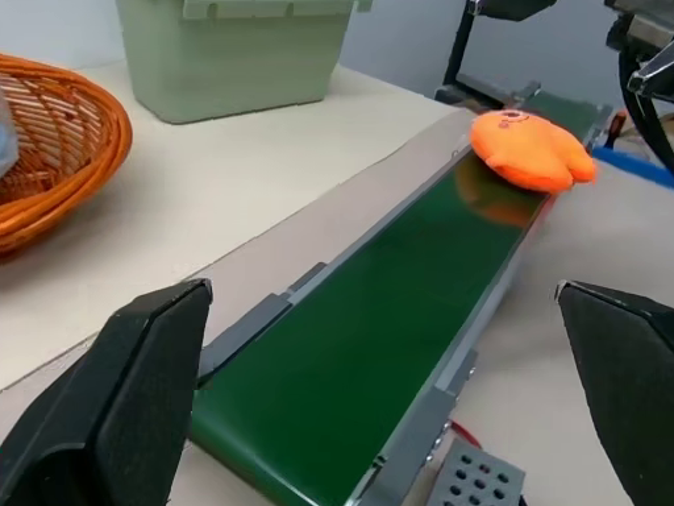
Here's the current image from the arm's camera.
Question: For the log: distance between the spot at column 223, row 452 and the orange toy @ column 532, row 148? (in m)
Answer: 0.328

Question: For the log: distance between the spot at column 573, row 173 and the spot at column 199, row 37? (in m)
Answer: 0.382

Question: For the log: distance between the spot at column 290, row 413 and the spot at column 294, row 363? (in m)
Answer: 0.027

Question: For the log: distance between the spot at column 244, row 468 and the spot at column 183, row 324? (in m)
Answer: 0.138

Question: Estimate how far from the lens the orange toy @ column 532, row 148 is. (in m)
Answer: 0.408

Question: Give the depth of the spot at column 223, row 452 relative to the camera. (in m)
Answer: 0.207

